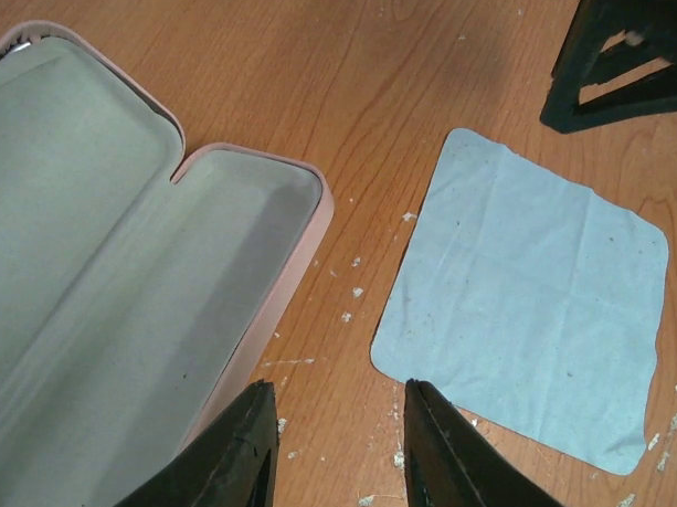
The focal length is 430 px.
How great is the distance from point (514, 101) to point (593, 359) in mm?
143

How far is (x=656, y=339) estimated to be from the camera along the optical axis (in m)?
0.222

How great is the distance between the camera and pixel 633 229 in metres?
0.236

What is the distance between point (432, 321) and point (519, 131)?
119 millimetres

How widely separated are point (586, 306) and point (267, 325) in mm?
166

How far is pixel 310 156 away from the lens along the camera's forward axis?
20.5cm

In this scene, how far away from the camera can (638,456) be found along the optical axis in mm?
204

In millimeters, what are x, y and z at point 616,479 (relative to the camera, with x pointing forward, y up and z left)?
(199, -104, -128)

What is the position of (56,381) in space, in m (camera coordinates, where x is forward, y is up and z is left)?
(0.153, -0.046, 0.102)

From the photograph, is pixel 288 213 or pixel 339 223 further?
pixel 339 223

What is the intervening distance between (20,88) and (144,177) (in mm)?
50

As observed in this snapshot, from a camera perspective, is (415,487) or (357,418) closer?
(415,487)

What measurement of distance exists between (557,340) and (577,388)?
0.024m

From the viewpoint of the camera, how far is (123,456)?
0.144m

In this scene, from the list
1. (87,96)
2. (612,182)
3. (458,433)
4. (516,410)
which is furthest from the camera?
(612,182)

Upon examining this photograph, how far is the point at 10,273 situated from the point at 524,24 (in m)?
0.289

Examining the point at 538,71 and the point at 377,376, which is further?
the point at 538,71

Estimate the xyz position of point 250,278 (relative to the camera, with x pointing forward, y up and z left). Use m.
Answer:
(0.156, -0.009, 0.032)

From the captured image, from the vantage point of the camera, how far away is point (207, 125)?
19.7 centimetres

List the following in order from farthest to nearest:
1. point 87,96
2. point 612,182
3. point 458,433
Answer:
point 612,182, point 87,96, point 458,433

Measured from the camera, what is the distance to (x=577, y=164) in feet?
0.785

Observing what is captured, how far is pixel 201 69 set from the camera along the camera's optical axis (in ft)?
0.667

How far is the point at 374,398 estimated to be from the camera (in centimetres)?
18.4
